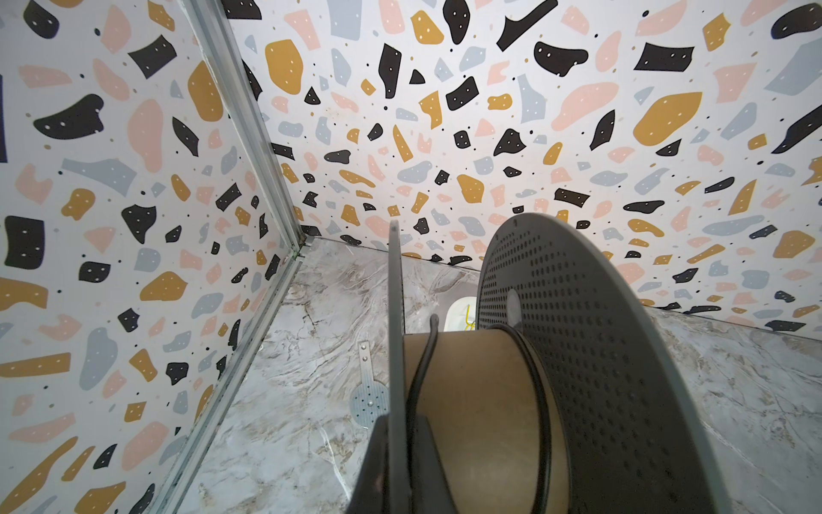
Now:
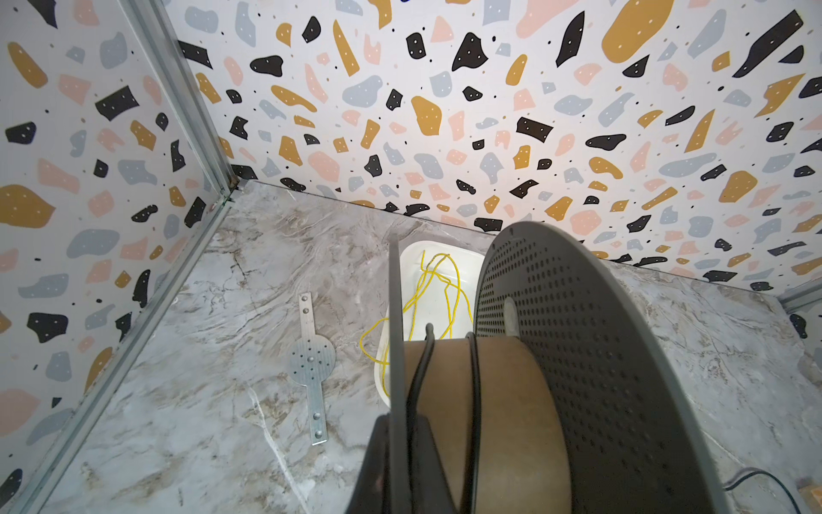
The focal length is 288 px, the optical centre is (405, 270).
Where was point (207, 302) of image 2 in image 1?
[285, 349]
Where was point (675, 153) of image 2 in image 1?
[718, 215]
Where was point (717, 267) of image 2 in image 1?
[781, 318]
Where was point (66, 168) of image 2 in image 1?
[195, 252]
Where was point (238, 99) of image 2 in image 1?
[312, 180]
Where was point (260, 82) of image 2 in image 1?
[330, 168]
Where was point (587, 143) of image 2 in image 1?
[625, 207]
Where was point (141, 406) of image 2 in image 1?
[239, 439]
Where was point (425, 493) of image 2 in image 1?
on the gripper
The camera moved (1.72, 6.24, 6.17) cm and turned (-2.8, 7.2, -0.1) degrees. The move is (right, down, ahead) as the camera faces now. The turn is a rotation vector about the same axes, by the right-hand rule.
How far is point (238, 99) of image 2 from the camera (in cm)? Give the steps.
Same point in image 1: (312, 180)
Lens distortion: small, but non-square pixels can throw off triangulation
Estimated depth ≈ 44.9 cm
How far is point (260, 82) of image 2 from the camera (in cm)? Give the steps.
Same point in image 1: (330, 168)
Lens distortion: small, but non-square pixels can throw off triangulation
Estimated depth ≈ 42.4 cm
